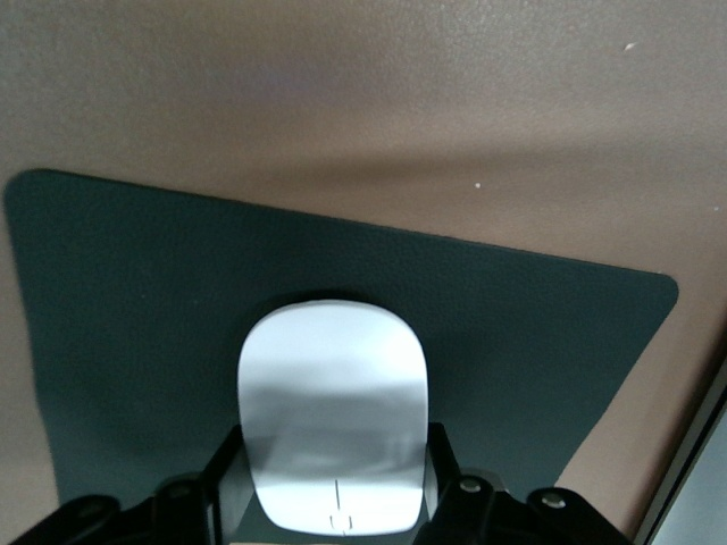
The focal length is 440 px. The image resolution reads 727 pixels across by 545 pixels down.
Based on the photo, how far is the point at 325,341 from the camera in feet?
0.425

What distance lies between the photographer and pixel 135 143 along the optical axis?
109mm

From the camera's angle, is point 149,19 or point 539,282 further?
point 539,282

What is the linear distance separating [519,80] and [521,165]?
2.2 centimetres

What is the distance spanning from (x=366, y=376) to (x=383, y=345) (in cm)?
1.1

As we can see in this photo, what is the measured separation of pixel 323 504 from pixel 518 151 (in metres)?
0.131

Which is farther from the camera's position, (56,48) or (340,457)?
(340,457)

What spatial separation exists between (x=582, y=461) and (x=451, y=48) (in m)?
0.179

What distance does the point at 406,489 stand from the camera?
0.495ft

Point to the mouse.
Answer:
[334, 399]

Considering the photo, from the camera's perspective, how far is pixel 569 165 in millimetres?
124

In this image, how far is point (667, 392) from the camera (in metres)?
0.176

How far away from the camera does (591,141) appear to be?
0.122 meters

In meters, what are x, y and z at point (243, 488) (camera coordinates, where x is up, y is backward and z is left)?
(-0.068, -0.142, 0.040)

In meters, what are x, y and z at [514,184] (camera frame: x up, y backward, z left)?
(0.027, -0.125, -0.042)

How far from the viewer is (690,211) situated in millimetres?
136

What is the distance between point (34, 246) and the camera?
0.119 metres
